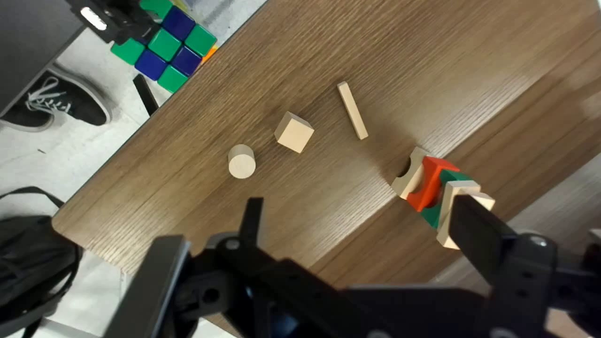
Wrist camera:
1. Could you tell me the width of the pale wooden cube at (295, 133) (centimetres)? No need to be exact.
4 centimetres
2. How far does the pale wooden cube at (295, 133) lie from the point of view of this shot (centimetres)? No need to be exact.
37 centimetres
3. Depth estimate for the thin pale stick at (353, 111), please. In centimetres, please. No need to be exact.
39 centimetres
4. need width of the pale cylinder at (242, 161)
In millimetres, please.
29 millimetres
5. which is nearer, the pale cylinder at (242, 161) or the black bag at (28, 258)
The pale cylinder
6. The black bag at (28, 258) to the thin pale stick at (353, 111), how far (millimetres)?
1049 millimetres
